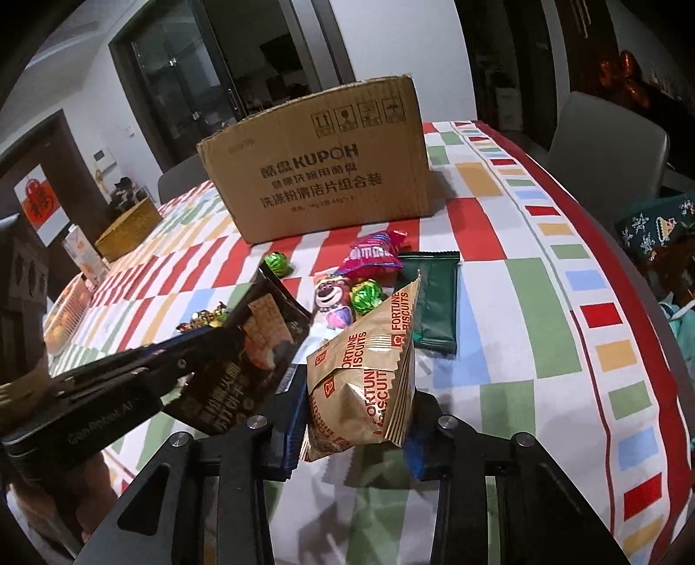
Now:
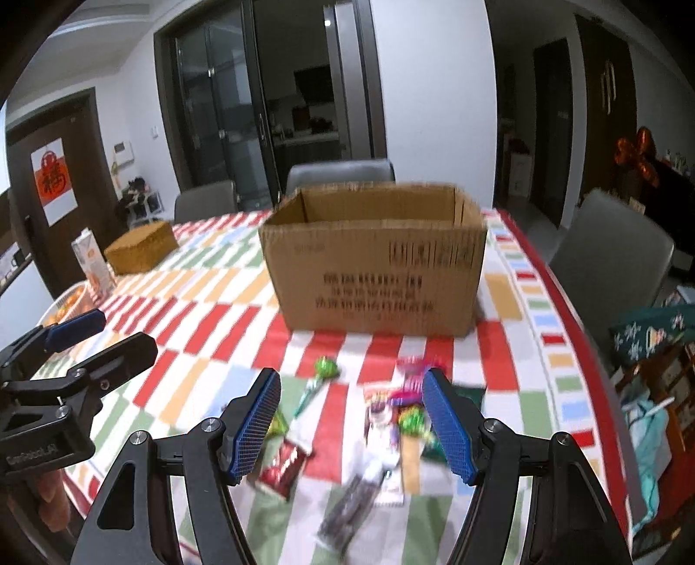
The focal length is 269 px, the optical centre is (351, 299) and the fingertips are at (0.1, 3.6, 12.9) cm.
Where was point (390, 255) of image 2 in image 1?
[315, 128]
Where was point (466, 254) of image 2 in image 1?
[394, 105]
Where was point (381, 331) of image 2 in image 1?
[338, 225]
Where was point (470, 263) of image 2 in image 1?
[403, 114]
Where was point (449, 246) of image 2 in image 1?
[372, 101]
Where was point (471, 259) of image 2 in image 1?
[402, 110]
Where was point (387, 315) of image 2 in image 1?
[335, 199]
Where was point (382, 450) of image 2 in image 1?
[324, 329]
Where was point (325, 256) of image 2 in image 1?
[256, 149]
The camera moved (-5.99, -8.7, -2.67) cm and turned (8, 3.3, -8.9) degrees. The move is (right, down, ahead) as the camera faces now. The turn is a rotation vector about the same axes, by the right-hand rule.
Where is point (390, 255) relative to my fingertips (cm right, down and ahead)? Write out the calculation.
Same point in image 1: (315, 128)
Lens distortion: too large to triangulate
Depth by eye ≈ 25.2 cm
Right of the camera = (x - centre x) × depth / focal length = (390 - 351) × 25.2 / 269 = 3.7 cm
Down from the camera = (y - centre y) × depth / focal length = (255 - 299) × 25.2 / 269 = -4.1 cm
From the fingertips = (right, down, depth) - fingertips = (3.7, -4.1, 25.2) - (0.1, 3.6, 12.9) = (3.6, -7.7, 12.3) cm
Would the fingertips close on that exact spot? no
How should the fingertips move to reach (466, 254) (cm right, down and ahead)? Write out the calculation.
Same point in image 1: (394, 105)
Lens distortion: too large to triangulate
Depth by eye ≈ 23.5 cm
Right of the camera ≈ 10.9 cm
Down from the camera ≈ -4.3 cm
From the fingertips = (right, down, depth) - fingertips = (10.9, -4.3, 23.5) - (0.1, 3.6, 12.9) = (10.8, -7.9, 10.6) cm
Would the fingertips close on that exact spot? no
